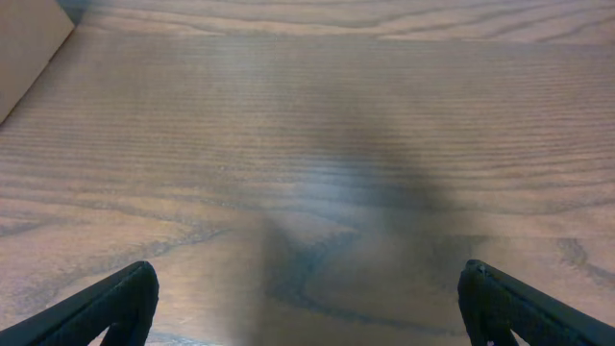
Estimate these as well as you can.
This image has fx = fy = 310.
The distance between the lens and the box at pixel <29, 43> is 9.9 inches.
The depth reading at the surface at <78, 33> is 11.0 inches.
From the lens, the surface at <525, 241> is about 7.5 inches away.
